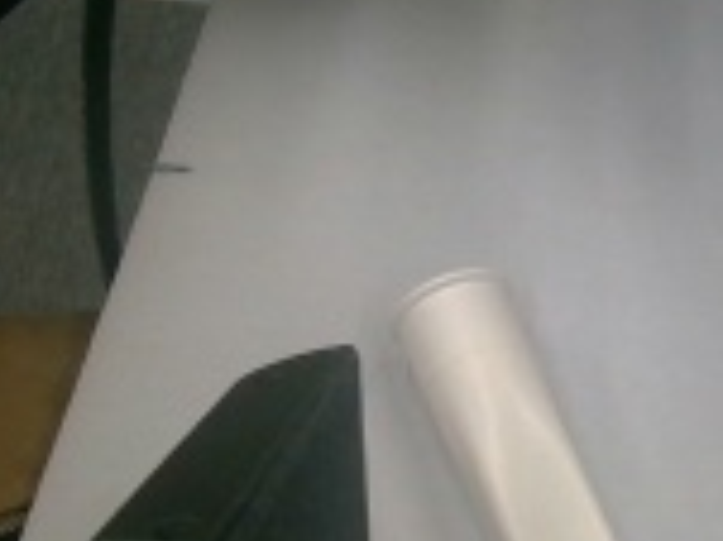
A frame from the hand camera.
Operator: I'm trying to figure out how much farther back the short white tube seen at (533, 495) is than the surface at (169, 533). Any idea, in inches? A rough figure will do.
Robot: 4 in
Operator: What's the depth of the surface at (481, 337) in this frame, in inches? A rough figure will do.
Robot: 8 in
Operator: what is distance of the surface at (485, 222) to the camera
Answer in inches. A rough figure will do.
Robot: 10 in
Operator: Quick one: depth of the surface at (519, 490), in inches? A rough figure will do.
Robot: 7 in
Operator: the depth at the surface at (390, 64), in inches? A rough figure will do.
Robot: 11 in
